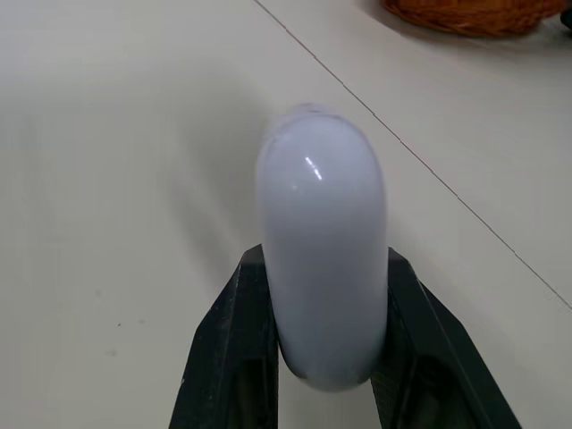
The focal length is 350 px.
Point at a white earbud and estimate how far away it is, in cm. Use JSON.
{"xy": [320, 187], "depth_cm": 5.8}
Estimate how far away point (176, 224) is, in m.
0.208
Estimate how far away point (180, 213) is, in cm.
21.4
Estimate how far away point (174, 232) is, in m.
0.205
